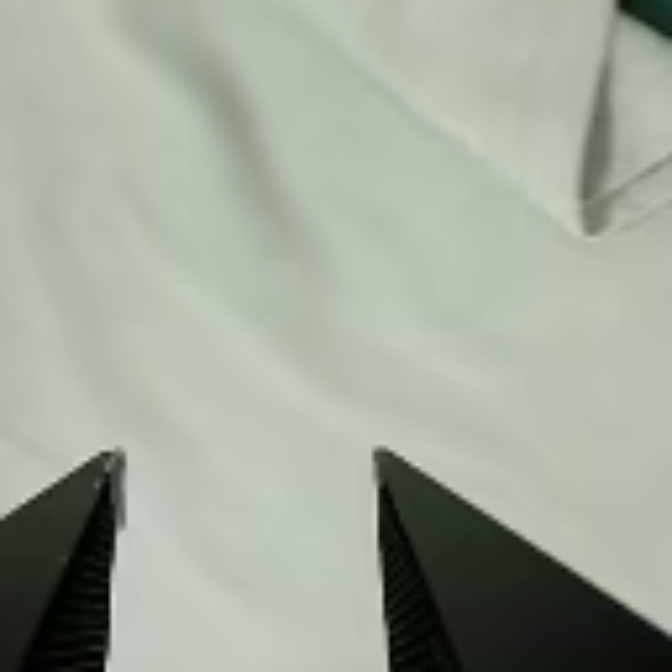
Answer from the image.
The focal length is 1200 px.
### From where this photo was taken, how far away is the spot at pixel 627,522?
334 millimeters

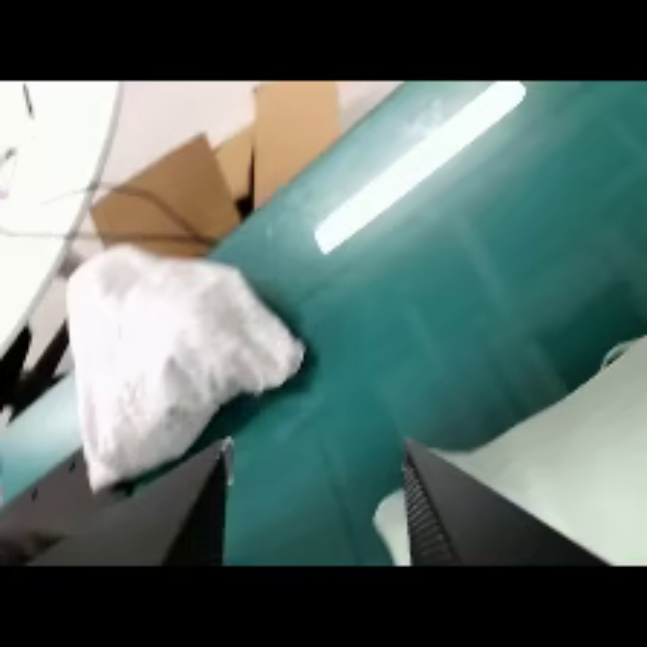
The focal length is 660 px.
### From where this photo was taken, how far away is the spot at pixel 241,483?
450 millimeters

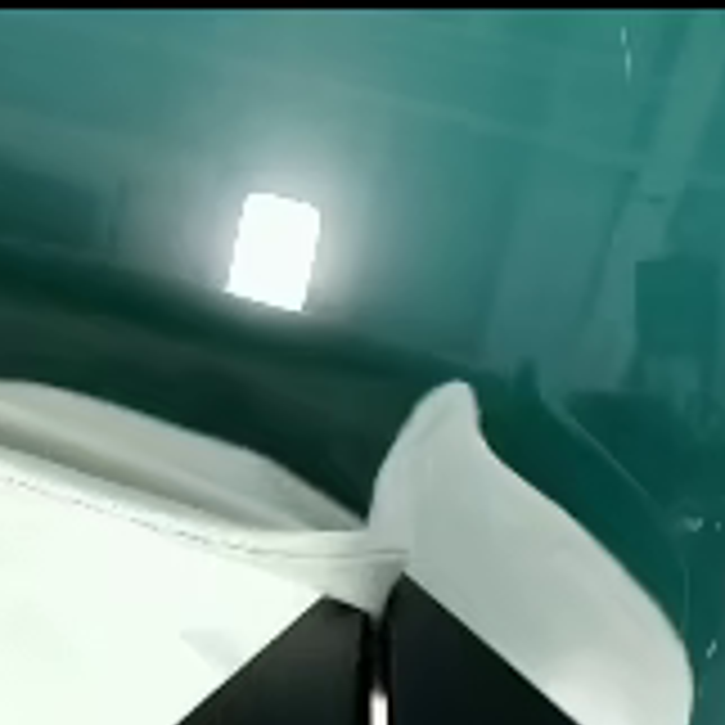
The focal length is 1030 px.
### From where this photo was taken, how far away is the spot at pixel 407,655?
132 millimeters

